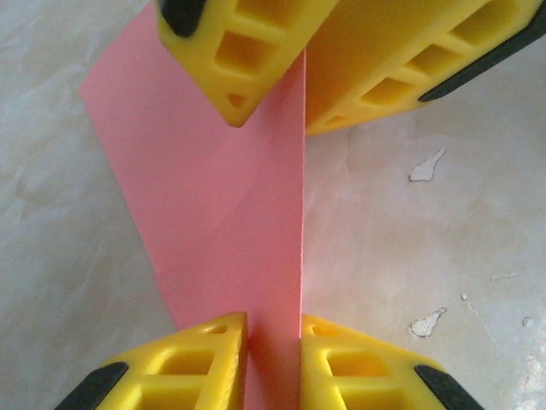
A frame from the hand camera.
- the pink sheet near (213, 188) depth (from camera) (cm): 12
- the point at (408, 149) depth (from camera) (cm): 12
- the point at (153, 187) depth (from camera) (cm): 13
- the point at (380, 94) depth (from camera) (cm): 9
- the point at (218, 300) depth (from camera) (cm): 11
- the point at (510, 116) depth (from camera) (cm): 12
